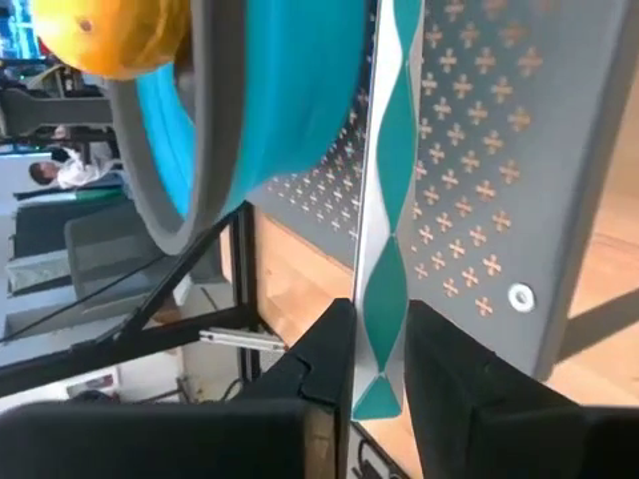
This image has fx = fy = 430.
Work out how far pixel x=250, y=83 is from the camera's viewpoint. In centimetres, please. 12.7 cm
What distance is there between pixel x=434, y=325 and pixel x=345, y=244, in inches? 5.2 in
